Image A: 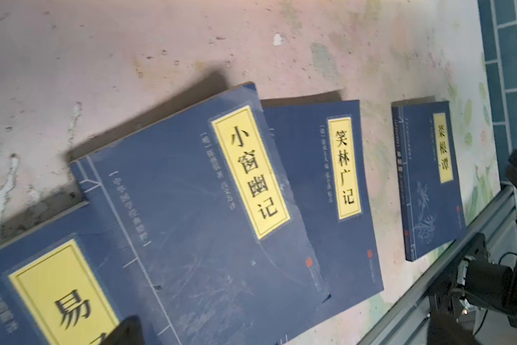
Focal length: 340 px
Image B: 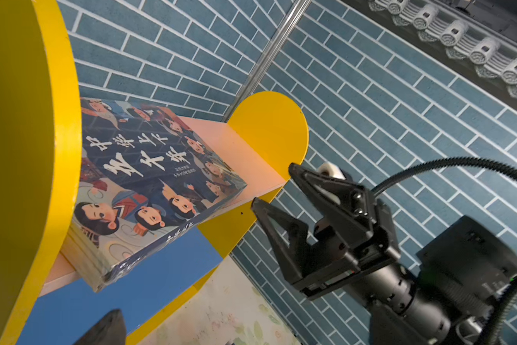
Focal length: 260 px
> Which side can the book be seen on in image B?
left
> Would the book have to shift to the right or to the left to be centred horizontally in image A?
left
